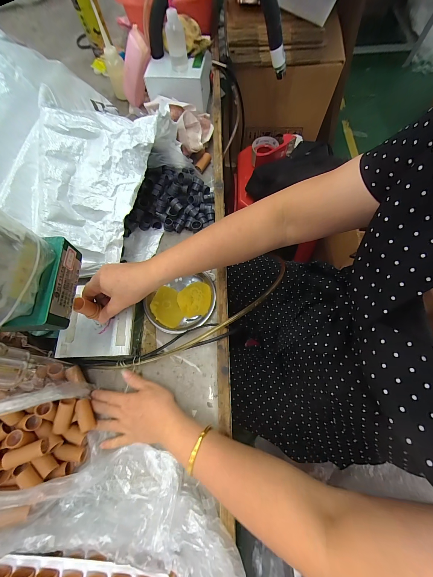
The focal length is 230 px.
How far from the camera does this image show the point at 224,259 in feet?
1.125

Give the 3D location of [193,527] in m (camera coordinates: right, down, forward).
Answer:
(-0.028, 0.290, 0.276)

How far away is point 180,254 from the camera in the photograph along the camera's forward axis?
13.00 inches

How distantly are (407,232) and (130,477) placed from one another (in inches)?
18.18

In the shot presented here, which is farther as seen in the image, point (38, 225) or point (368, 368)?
point (38, 225)

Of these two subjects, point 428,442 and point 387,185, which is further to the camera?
point 387,185

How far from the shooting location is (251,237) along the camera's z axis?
32.6cm

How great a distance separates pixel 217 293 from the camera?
0.410 meters

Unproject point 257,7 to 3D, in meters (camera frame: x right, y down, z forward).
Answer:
(0.105, -0.726, 0.586)

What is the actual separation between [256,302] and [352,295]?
0.180m

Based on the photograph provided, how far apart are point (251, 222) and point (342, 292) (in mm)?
157

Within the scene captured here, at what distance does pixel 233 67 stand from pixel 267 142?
0.218 meters

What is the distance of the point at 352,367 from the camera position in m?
0.287

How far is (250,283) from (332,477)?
1.523 ft

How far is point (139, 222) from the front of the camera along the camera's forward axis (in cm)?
46.2

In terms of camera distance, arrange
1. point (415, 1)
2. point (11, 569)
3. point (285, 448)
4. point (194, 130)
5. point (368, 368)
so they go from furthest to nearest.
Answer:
point (415, 1) → point (194, 130) → point (285, 448) → point (11, 569) → point (368, 368)

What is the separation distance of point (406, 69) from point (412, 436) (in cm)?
232.2

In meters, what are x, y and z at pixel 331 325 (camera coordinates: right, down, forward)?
(0.152, 0.049, 0.301)

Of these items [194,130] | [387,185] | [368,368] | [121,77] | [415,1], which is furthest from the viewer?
[415,1]

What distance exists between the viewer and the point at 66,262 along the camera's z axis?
0.241m

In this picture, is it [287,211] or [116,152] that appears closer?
[287,211]

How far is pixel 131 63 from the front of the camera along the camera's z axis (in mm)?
555

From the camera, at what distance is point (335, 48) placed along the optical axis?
0.605 m
